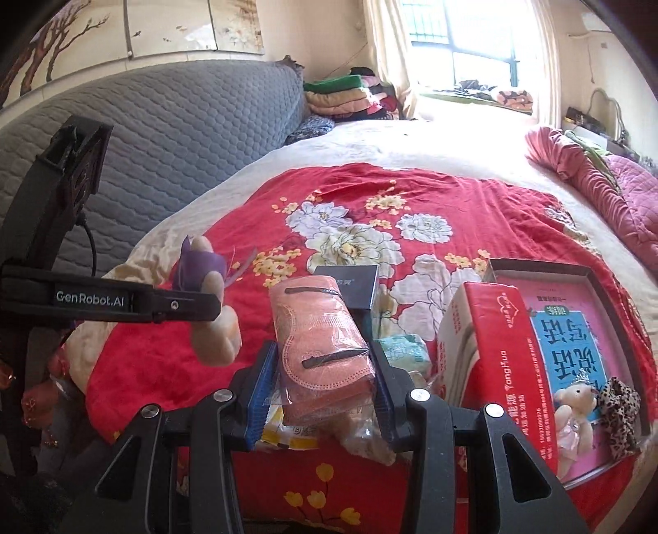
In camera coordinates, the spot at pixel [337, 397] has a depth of 9 cm.
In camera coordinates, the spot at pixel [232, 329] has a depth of 17 cm.
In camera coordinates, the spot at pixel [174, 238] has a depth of 53 cm.
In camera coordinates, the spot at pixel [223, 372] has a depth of 27 cm.
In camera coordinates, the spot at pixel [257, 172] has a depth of 82 cm.
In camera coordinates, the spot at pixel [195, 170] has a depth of 74 cm.
